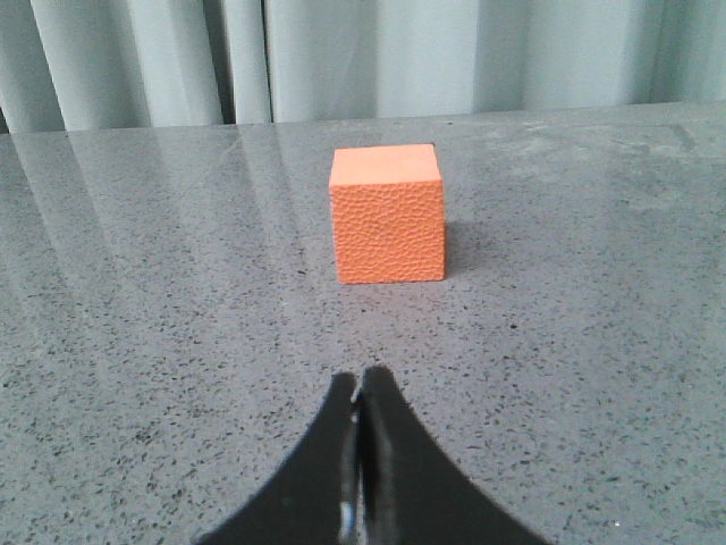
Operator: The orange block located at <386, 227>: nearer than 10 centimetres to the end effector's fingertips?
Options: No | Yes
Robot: No
